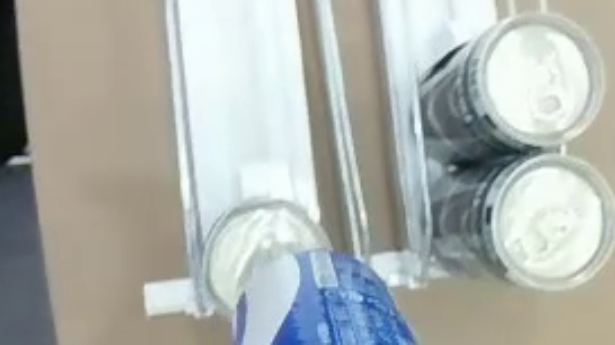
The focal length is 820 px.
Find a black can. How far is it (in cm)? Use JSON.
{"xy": [521, 89], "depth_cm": 31.5}
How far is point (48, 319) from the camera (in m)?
1.328
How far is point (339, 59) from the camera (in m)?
0.450
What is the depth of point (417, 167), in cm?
45.3
